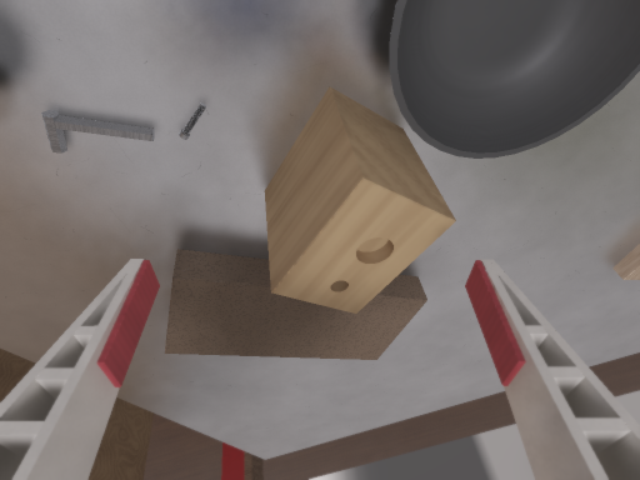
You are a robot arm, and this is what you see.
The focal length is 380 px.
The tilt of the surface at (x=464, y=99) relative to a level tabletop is 42°.
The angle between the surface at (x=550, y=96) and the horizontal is 54°.
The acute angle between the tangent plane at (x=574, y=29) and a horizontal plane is 37°.
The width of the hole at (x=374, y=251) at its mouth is 15 mm.
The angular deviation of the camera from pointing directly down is 46°.
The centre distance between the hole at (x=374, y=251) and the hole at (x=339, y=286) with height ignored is 25 mm.
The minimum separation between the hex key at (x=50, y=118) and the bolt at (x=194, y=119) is 11 mm.
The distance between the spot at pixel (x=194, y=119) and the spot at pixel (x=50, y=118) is 58 mm.
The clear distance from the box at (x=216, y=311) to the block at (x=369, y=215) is 44 mm.
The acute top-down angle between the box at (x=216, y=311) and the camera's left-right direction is 19°.
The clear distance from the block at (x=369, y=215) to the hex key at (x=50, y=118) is 60 mm.
